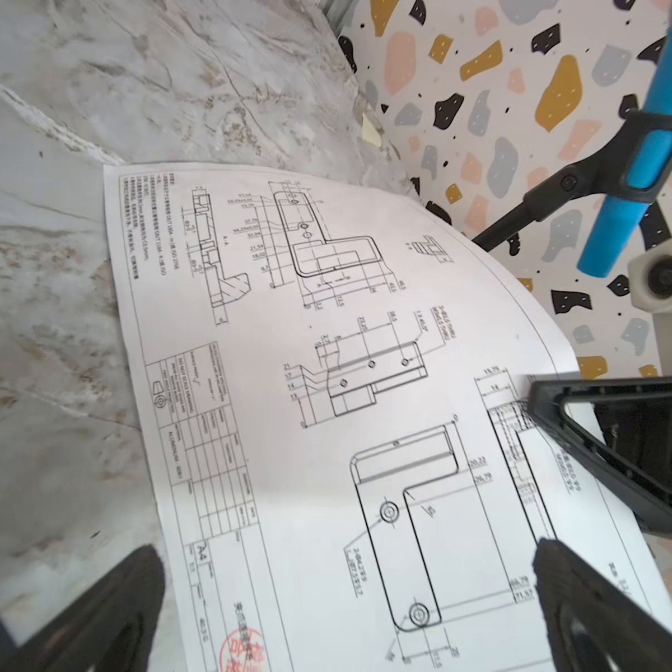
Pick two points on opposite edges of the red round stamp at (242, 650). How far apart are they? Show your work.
True span ~ 1.8 cm
Edges: (221, 650), (265, 650)
Span in the image = 265 - 221 = 44 px
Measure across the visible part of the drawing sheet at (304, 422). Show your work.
True span ~ 20.7 cm
Edges: (147, 453), (576, 371)
Span in the image = sqrt((576 - 147)**2 + (453 - 371)**2) = 437 px
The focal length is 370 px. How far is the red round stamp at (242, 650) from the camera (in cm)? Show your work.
Distance = focal length * true span / span in the image = 370 * 1.8 / 44 = 15.1 cm
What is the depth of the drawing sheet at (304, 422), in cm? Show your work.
Distance = focal length * true span / span in the image = 370 * 20.7 / 437 = 17.5 cm
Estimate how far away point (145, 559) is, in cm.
8.5
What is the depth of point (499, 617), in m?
0.142
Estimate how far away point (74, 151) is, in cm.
21.6
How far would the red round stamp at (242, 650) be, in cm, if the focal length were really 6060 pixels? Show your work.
Distance = focal length * true span / span in the image = 6060 * 1.8 / 44 = 247.9 cm
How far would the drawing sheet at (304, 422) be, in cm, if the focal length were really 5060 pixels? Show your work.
Distance = focal length * true span / span in the image = 5060 * 20.7 / 437 = 239.7 cm
